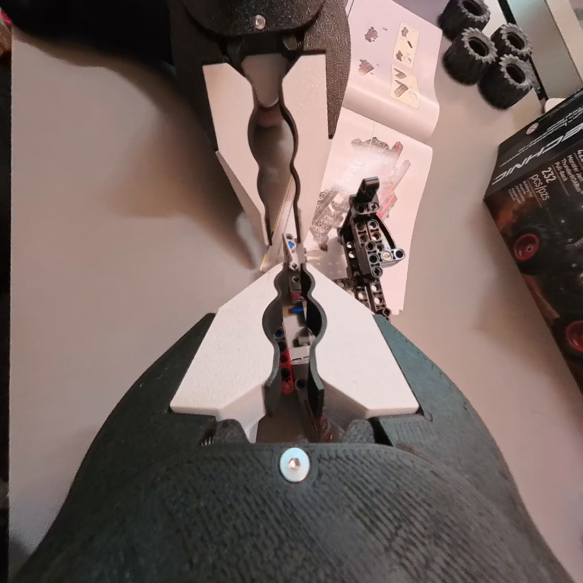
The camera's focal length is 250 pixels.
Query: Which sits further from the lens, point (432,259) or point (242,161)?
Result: point (432,259)
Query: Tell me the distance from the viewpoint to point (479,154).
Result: 29.2 centimeters
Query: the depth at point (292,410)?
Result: 19.0 centimeters
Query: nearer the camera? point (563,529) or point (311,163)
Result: point (311,163)
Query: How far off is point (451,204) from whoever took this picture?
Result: 26.6 centimeters
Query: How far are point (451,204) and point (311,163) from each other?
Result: 19.6 centimeters
